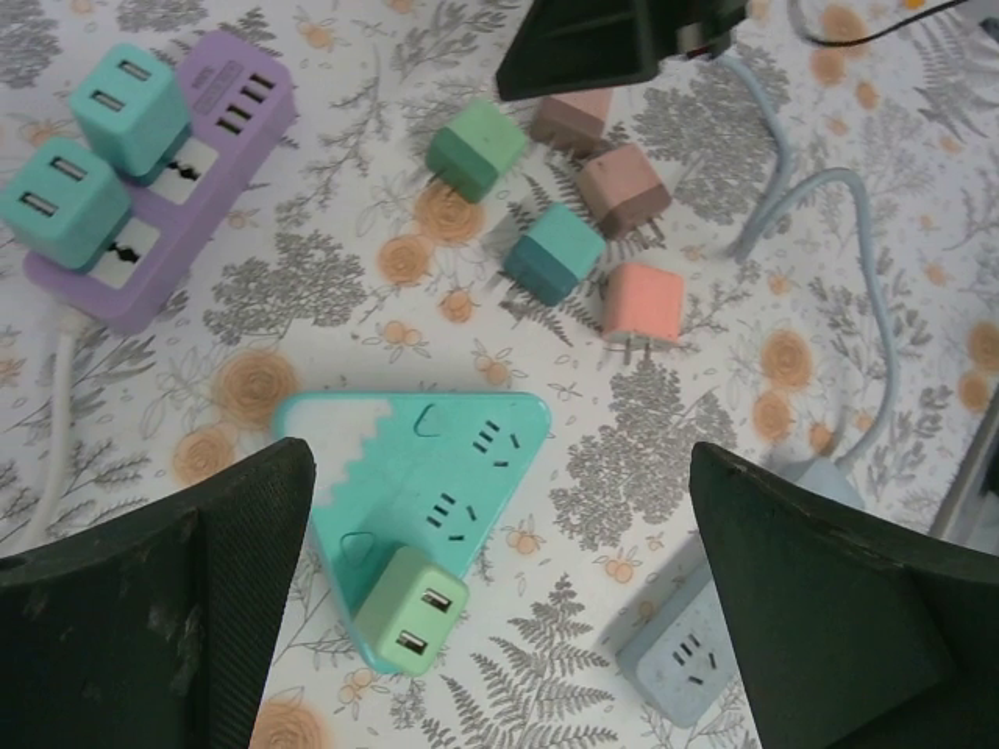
Operator: After a horizontal flip of the picture, which one should I tell a viewer is the leftmost, the purple power strip or the light green plug?
Robot: the light green plug
Operator: Should someone push the purple power strip leftward, as the camera sees it, to bring it within the gripper's reach?
Robot: no
